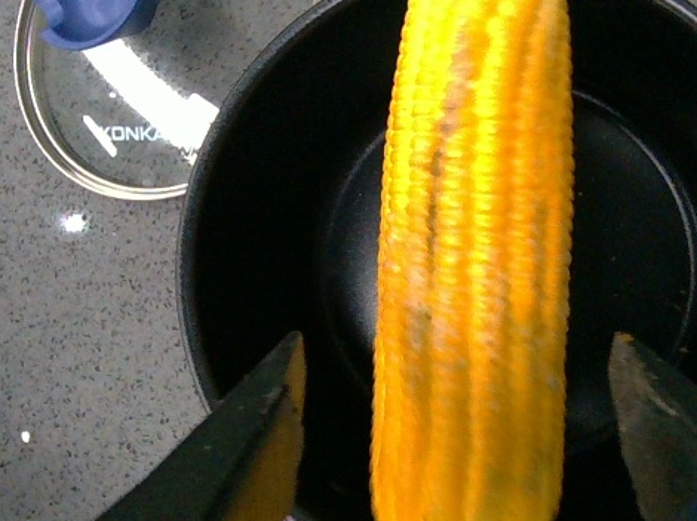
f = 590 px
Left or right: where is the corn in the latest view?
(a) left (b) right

b

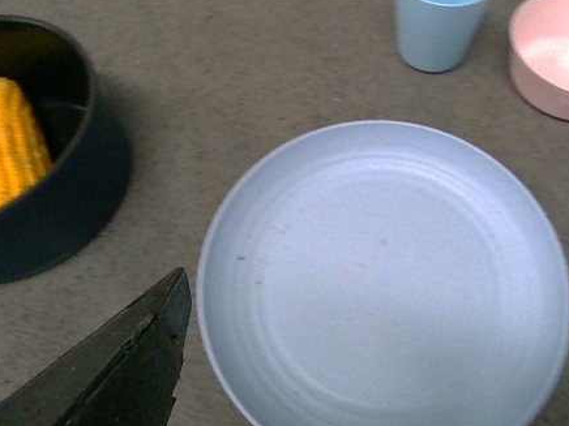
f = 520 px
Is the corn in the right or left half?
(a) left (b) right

a

